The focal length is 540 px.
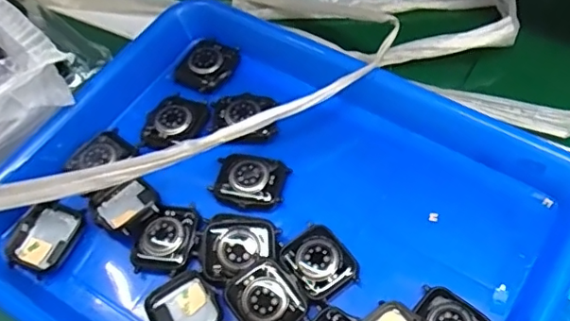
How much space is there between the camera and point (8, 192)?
0.34 metres

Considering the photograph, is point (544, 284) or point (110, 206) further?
point (110, 206)

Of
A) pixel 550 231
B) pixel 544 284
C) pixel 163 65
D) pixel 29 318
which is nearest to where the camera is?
pixel 544 284

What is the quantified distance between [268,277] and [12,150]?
0.635 ft

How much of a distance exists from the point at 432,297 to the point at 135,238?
0.603ft

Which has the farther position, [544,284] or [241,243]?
[241,243]

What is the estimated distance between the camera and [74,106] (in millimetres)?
389

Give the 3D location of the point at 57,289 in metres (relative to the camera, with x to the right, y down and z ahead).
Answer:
(-0.137, 0.081, 0.348)

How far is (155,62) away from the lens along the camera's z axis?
1.383 feet

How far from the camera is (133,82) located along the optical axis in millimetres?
415

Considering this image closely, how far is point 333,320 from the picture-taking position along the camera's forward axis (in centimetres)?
29.7

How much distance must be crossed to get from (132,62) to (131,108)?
0.105 feet

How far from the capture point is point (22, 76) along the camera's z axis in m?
0.36

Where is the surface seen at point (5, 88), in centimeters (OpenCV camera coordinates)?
(-16.7, -4.2, 36.1)

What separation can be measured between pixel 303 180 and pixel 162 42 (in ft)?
0.50

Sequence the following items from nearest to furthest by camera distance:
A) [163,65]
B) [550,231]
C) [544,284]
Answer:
[544,284] → [550,231] → [163,65]

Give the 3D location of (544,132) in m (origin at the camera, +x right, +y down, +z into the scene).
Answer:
(0.178, -0.019, 0.354)

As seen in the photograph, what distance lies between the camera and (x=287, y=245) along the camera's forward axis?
1.077 ft

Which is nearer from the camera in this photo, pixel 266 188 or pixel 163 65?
pixel 266 188

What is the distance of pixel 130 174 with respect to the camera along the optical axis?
1.126 feet

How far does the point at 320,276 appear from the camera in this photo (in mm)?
312

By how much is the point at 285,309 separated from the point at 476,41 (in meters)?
0.23

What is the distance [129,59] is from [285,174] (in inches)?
5.68
